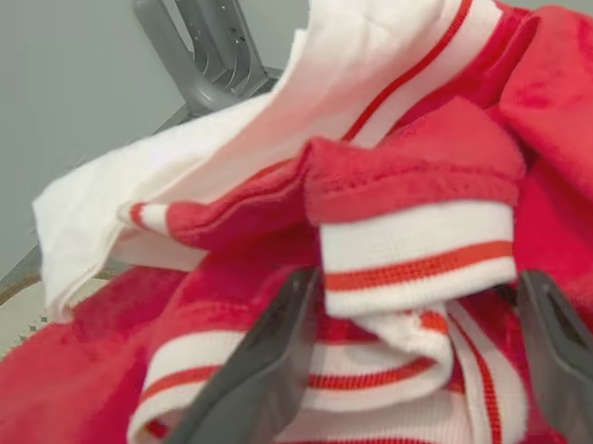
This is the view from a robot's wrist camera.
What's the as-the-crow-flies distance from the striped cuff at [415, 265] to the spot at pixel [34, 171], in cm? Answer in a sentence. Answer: The straight-line distance between the striped cuff at [415, 265] and the spot at pixel [34, 171] is 67.1 centimetres.
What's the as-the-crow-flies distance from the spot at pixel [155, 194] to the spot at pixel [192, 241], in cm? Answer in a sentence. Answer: The straight-line distance between the spot at pixel [155, 194] and the spot at pixel [192, 241] is 2.2 centimetres.
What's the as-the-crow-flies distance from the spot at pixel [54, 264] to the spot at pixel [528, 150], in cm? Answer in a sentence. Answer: The straight-line distance between the spot at pixel [54, 264] and the spot at pixel [528, 150] is 12.4 centimetres.
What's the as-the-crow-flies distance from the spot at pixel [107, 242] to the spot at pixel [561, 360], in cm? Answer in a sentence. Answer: The straight-line distance between the spot at pixel [107, 242] and the spot at pixel [561, 360] is 10.8 centimetres.
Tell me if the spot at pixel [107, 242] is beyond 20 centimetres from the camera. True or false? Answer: False.
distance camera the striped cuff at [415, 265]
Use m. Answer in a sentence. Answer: The striped cuff at [415, 265] appears at a camera distance of 0.083 metres.
